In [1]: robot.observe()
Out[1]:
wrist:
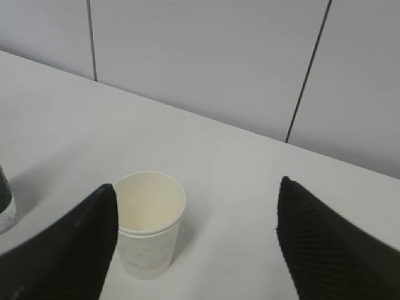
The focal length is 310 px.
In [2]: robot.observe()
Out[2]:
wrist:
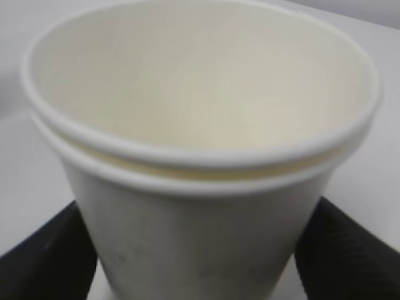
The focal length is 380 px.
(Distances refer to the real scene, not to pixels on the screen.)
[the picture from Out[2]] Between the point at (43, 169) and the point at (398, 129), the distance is 18.5cm.
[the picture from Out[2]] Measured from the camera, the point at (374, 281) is 7.5cm away.
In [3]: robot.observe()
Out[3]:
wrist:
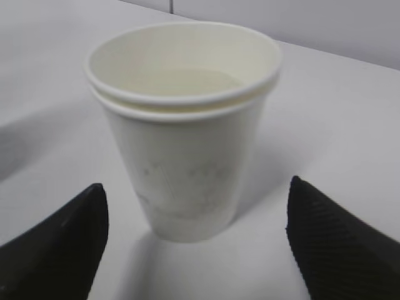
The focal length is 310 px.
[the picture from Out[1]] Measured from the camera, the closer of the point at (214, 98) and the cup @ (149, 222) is the cup @ (149, 222).
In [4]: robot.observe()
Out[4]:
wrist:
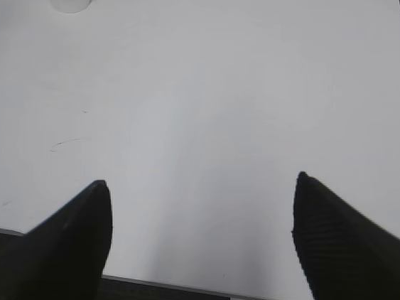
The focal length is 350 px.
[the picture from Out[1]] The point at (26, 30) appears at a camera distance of 66.7cm.
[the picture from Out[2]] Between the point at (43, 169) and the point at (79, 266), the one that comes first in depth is the point at (79, 266).
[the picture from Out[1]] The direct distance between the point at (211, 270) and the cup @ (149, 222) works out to 8.2cm.
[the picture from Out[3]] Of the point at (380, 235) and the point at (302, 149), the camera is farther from the point at (302, 149).
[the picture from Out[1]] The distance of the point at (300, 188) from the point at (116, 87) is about 58.5cm.
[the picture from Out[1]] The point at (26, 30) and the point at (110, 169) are 44.2cm apart.
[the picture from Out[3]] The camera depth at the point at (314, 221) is 9.8cm.
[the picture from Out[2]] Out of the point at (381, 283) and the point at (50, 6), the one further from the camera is the point at (50, 6).
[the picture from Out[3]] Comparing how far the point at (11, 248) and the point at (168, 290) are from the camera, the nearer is the point at (11, 248).
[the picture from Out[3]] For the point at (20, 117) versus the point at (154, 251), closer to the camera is the point at (154, 251).
